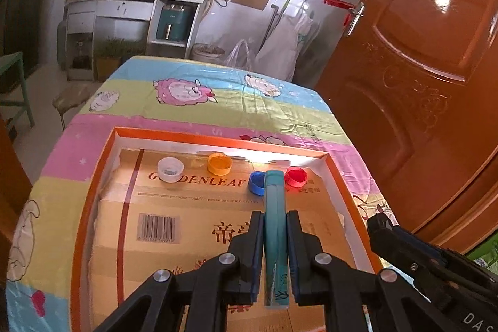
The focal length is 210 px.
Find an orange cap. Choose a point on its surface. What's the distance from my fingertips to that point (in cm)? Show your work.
Where the fingertips would meet: pixel (275, 217), depth ≈ 13.1 cm
Orange cap: pixel (219, 163), depth ≈ 25.3 cm
Forward = object depth - fingertip depth = 25.3 - 13.1 = 12.2 cm
Right of the fingertips ≈ -6.9 cm
Down from the fingertips ≈ -3.3 cm
Distance = √(forward² + right² + down²) = √(12.2² + (-6.9)² + (-3.3)²) = 14.4 cm
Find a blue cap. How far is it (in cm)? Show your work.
Location: (257, 182)
Edges: (255, 195), (257, 171)
Apparent size = √((257 - 255)² + (195 - 171)²) = 24 px
True size ≈ 3.0 cm
Depth = focal length · true size / apparent size = 210 · 3.0 / 24 = 26.2 cm
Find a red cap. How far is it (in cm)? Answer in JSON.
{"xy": [296, 176], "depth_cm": 29.1}
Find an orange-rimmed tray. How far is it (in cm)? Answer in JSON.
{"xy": [104, 169], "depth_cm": 17.3}
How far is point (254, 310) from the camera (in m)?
0.155
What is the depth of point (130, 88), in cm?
31.2
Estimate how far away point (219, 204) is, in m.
0.217
